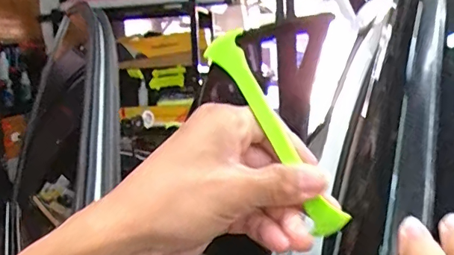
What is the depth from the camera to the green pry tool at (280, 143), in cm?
26.6
